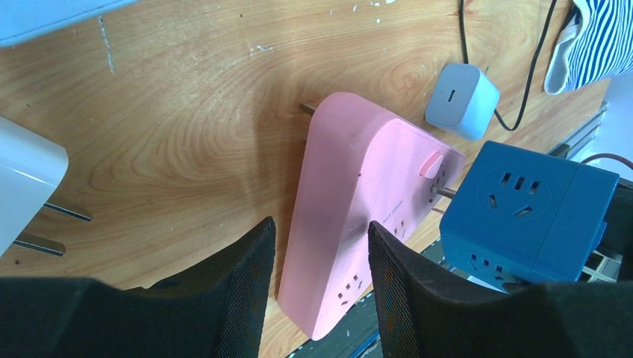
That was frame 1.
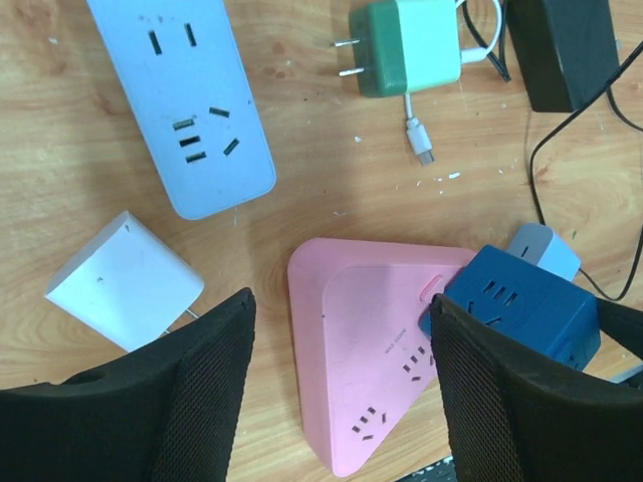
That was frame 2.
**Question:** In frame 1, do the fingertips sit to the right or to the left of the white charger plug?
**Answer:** left

